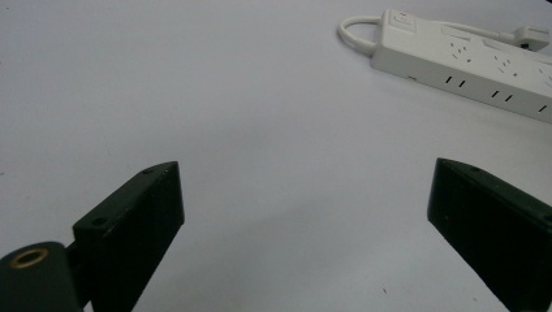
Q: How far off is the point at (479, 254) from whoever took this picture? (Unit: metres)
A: The camera is 0.076 m from the point at (479, 254).
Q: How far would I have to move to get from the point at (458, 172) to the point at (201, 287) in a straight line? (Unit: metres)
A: roughly 0.116 m
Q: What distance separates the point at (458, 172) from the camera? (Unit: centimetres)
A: Somewhere near 8.4 cm.
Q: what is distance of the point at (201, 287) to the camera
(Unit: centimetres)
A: It's about 13.1 cm away.
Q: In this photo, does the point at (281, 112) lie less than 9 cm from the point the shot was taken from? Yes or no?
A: No
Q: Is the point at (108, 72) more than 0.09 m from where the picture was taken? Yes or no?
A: Yes
